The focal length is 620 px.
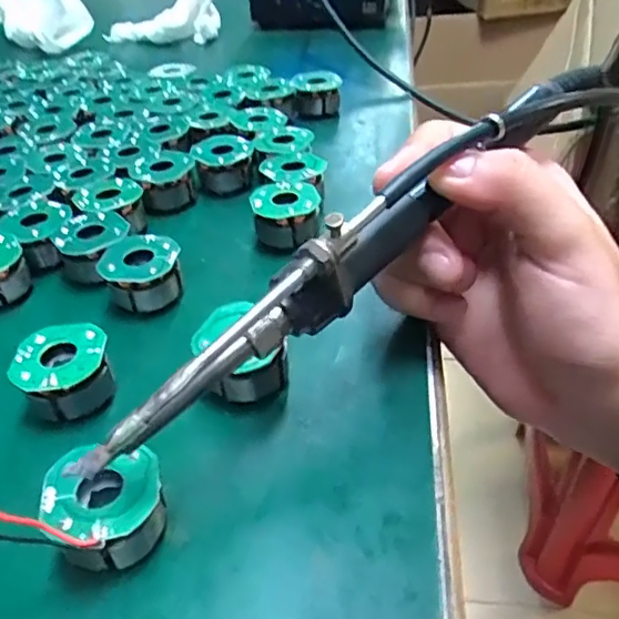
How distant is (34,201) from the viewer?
0.288 m

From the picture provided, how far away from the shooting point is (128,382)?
0.223 metres

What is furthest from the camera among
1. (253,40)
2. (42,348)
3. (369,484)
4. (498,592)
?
(498,592)

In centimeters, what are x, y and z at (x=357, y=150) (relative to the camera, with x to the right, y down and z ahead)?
(2.8, -9.3, 36.0)

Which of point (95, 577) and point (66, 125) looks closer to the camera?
point (95, 577)

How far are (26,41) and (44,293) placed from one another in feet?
1.288

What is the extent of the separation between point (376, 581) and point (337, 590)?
0.033ft

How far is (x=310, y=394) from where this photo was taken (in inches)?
8.43

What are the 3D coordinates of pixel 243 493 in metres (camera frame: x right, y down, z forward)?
(-0.020, 0.055, 0.184)

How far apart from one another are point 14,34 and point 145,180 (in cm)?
36.1

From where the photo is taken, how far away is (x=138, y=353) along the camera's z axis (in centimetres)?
23.6

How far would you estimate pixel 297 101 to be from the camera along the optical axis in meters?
0.391

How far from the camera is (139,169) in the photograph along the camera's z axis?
0.309m

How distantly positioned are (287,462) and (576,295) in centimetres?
9.9

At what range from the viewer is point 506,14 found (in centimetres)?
157.5

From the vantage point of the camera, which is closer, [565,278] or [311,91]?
[565,278]

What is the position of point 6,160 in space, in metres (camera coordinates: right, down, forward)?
(-0.159, -0.078, 0.325)

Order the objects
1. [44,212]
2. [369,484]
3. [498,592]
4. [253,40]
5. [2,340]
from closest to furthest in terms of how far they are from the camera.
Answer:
[369,484] → [2,340] → [44,212] → [253,40] → [498,592]

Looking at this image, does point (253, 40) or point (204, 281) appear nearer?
point (204, 281)

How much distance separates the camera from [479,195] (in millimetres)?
176

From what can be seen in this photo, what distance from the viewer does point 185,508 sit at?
7.13 inches

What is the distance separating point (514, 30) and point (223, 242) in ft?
5.322
